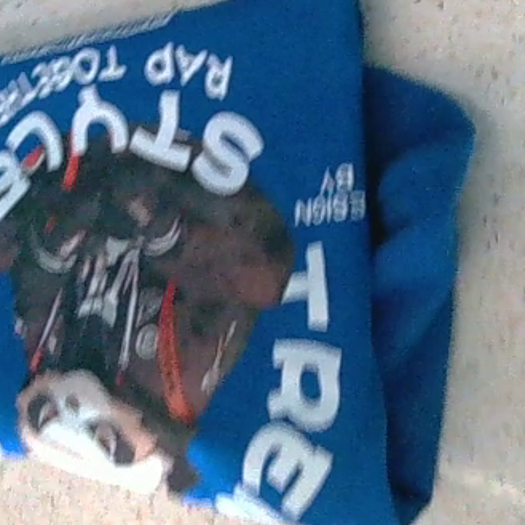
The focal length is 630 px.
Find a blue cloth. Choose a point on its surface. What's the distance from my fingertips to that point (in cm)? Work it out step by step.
Where the fingertips would meet: at (255, 429), depth ≈ 9.3 cm
Blue cloth: at (197, 208), depth ≈ 24.8 cm
Ahead = object depth − fingertip depth = 24.8 − 9.3 = 15.5 cm
Right of the fingertips ≈ -2.1 cm
Down from the fingertips ≈ -3.1 cm
Total distance = √(ahead² + right² + down²) = √(15.5² + (-2.1)² + (-3.1)²) = 15.9 cm
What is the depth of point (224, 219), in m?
0.241
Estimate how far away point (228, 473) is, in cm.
23.0
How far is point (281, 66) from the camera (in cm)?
23.1
